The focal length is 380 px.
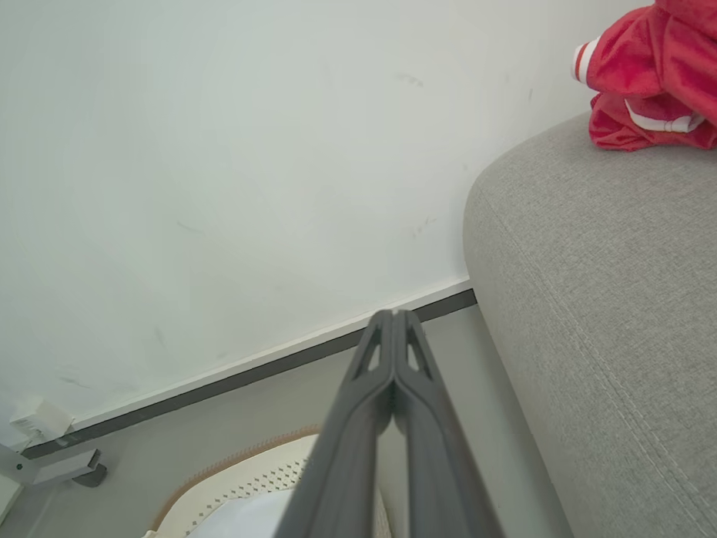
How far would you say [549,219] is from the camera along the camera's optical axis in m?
0.30

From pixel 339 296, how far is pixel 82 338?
53.4cm

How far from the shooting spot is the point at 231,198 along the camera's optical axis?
25.04 inches

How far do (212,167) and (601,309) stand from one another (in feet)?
1.87

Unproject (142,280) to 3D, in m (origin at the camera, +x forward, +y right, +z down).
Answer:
(0.722, -0.394, 0.021)

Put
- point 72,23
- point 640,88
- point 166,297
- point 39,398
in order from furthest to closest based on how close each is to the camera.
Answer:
1. point 39,398
2. point 166,297
3. point 72,23
4. point 640,88

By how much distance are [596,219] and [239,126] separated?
0.50 meters

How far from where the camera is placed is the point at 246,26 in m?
0.51

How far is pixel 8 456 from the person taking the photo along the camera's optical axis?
784 millimetres

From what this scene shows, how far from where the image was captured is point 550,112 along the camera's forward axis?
1.819 feet

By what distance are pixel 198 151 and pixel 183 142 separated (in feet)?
0.07

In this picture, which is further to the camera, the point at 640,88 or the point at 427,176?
the point at 427,176

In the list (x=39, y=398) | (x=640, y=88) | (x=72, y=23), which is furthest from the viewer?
(x=39, y=398)

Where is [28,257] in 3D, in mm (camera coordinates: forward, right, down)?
(697, -578, -20)

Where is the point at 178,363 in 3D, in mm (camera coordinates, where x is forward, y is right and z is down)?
(836, -391, 205)

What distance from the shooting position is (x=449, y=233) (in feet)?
2.19

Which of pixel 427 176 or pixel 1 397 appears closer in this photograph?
pixel 427 176

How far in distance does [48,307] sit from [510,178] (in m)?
0.86

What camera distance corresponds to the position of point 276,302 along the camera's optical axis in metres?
0.75

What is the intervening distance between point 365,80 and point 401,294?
37.7cm

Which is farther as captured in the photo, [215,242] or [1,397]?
[1,397]

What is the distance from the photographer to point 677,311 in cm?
18.5

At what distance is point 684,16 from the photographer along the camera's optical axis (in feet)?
0.73
